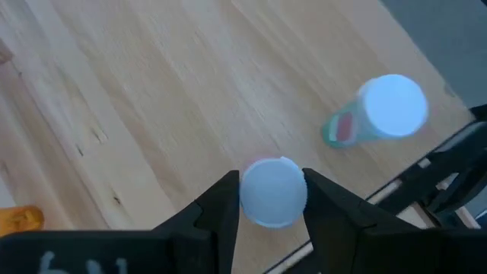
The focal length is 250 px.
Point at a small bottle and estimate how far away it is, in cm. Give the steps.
Pixel: (384, 115)
Endpoints: (369, 80), (378, 138)
Apparent span = sqrt((378 - 369)^2 + (138 - 80)^2) = 59 px
True span ≈ 2.5 cm
Distance from the camera = focal length * true span / apparent span = 250 * 2.5 / 59 = 10.6 cm
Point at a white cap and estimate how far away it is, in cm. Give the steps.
Pixel: (272, 185)
Endpoints: (273, 158), (273, 227)
Apparent span = 227 - 158 = 69 px
True span ≈ 2.7 cm
Distance from the camera = focal length * true span / apparent span = 250 * 2.7 / 69 = 9.8 cm
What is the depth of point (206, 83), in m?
0.16
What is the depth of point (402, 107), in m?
0.10
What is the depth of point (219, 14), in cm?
17.0
